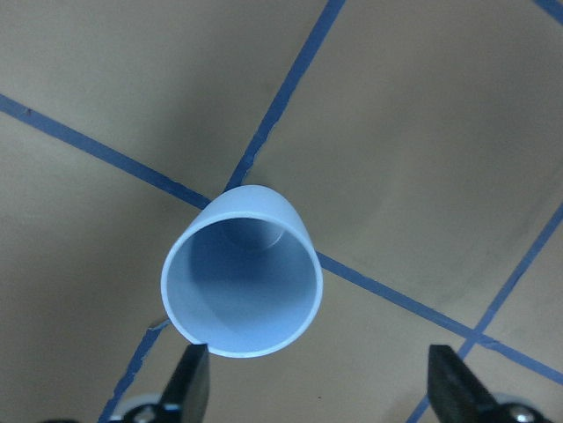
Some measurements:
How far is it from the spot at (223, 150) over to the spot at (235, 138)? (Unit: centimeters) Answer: About 1.2 cm
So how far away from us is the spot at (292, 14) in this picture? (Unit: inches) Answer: About 10.9 in
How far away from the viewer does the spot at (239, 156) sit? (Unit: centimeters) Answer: About 29.7 cm
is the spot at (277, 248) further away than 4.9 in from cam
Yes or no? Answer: Yes
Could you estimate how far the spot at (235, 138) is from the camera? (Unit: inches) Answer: About 11.6 in
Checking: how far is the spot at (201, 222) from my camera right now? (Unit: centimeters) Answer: About 19.5 cm
